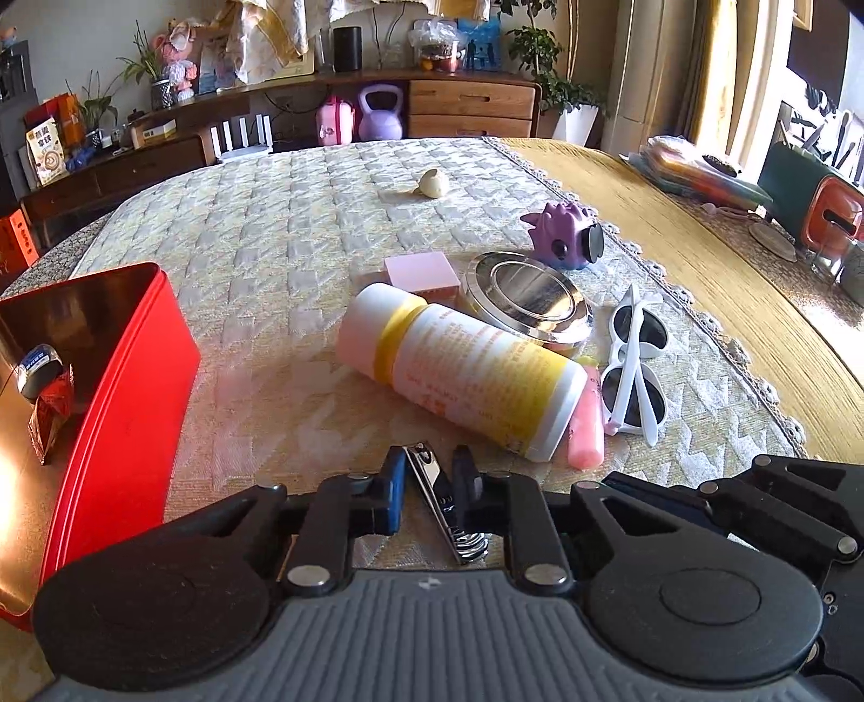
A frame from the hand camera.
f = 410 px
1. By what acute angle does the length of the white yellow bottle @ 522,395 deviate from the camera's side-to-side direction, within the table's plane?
~33 deg
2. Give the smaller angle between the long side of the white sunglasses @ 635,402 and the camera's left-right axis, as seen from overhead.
~65 deg
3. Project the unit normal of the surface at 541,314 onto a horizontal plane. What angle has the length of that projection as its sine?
~11 deg
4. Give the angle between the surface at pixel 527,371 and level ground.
~11 deg
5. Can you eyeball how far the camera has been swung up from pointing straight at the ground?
~45 deg
